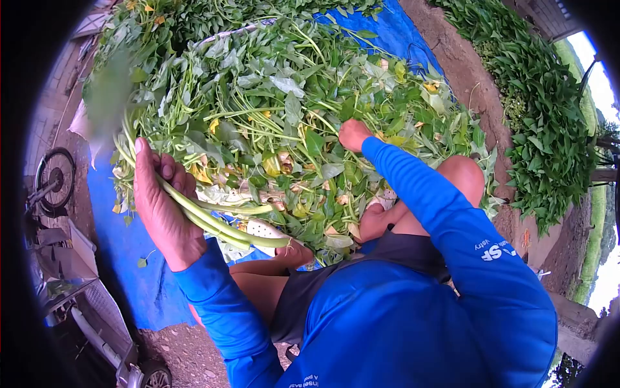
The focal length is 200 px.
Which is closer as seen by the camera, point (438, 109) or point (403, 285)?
point (403, 285)

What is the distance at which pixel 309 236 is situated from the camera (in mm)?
720

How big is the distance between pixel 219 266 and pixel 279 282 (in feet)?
0.62

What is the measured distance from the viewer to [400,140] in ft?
2.09

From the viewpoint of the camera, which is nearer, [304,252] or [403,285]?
[403,285]

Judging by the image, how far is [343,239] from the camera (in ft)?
2.15

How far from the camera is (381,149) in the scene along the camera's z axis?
1.348ft

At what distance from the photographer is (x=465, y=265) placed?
0.635 ft

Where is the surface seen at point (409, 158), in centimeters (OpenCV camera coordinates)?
(16.4, -8.4, 37.4)

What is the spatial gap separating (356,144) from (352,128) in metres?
0.05

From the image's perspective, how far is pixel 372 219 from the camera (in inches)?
25.31

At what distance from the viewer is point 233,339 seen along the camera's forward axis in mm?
227

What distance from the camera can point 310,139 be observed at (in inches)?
23.08

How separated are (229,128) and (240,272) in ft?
1.37

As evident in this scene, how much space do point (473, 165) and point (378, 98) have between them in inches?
18.05

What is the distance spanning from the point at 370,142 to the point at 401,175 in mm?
113

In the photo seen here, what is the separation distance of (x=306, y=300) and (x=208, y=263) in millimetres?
259

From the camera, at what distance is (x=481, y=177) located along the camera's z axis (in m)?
0.34

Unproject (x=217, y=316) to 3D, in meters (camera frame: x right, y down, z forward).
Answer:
(-0.158, 0.166, 0.216)

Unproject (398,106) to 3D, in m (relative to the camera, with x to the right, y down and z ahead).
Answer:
(0.248, -0.332, 0.618)
